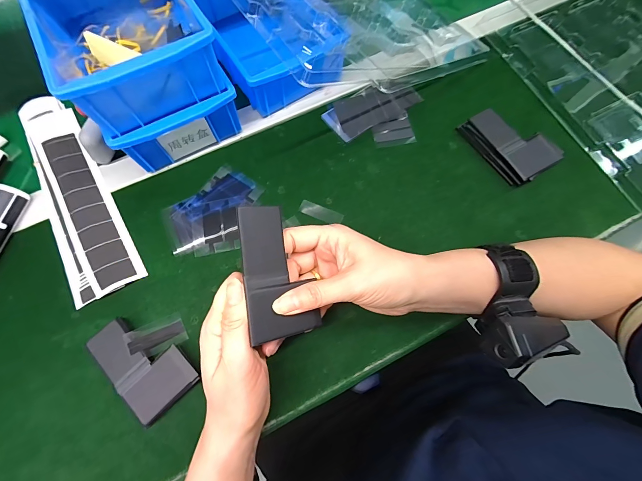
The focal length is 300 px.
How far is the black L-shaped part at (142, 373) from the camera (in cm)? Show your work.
Edge pixels: (116, 318), (179, 399)
True span ≈ 9.6 cm
Apparent span = sqrt((179 - 116)^2 + (399 - 318)^2) = 103 px
Depth = focal length * true span / apparent span = 300 * 9.6 / 103 = 28.0 cm
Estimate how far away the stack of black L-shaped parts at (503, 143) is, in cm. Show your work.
Edge pixels: (480, 111), (541, 172)
True span ≈ 10.1 cm
Apparent span = sqrt((541 - 480)^2 + (172 - 111)^2) = 86 px
Depth = focal length * true span / apparent span = 300 * 10.1 / 86 = 35.2 cm
